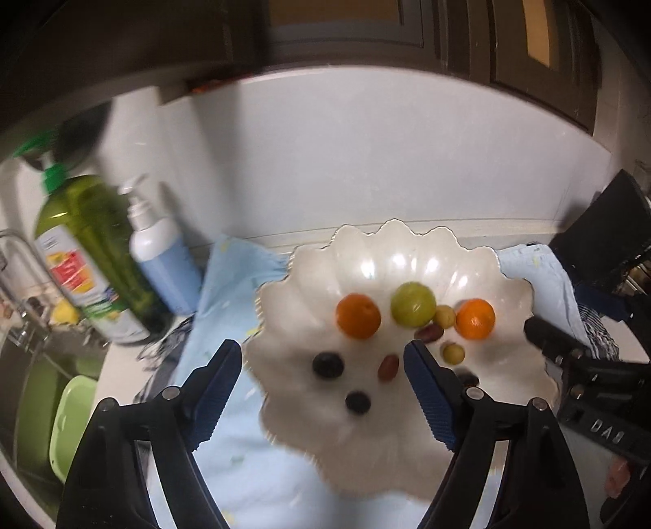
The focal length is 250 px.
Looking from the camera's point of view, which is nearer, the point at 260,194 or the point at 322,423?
the point at 322,423

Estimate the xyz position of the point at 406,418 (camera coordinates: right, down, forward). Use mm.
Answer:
(74, 125, 186)

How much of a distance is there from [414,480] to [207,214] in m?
0.333

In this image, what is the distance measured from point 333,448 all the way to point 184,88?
36.9 centimetres

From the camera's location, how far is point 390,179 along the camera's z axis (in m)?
0.264

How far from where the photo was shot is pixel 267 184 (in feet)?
0.839

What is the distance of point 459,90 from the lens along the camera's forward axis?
0.600 feet

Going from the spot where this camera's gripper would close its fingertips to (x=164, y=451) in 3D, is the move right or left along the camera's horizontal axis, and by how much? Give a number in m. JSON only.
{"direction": "left", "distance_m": 0.041}

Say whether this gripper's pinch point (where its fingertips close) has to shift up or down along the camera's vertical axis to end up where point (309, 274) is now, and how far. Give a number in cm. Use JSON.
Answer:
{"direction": "up", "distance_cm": 3.7}

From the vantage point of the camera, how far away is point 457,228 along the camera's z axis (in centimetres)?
31.0

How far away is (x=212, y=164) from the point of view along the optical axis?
0.230 metres

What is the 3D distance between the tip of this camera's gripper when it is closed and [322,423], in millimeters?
98

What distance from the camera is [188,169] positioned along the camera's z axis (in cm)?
22.8

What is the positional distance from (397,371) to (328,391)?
0.225ft

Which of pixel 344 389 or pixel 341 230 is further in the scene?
pixel 341 230

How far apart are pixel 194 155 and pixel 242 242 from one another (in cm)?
11.9

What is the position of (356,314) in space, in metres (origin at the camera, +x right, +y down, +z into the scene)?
(0.032, 0.036, 0.233)

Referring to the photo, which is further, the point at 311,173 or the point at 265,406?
the point at 311,173

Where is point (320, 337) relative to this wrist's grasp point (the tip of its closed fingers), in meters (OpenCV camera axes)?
(-0.002, 0.027, 0.119)

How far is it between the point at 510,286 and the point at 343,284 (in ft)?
0.631

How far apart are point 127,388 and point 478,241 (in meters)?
0.520

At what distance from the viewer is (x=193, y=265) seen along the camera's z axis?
0.896 ft

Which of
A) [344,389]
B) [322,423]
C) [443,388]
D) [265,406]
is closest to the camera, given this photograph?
[443,388]

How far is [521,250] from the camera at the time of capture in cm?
30.1

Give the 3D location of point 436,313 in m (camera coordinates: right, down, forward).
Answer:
(0.120, 0.038, 0.243)

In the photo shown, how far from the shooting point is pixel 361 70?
0.175m

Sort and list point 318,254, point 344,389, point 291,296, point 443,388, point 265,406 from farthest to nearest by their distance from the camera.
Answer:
point 318,254, point 291,296, point 344,389, point 265,406, point 443,388
